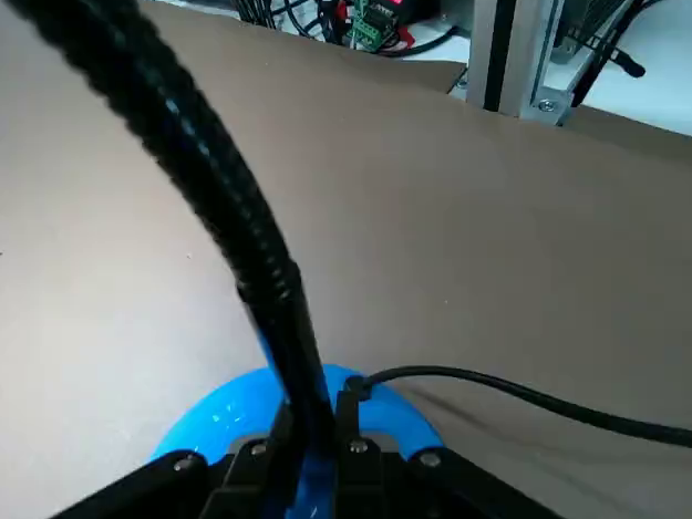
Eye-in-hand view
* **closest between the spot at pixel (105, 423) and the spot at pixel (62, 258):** spot at pixel (105, 423)
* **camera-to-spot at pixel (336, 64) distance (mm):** 354
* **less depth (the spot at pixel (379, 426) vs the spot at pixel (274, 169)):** spot at pixel (379, 426)
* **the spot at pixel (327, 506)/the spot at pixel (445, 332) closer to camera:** spot at pixel (327, 506)
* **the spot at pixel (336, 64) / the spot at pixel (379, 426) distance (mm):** 293
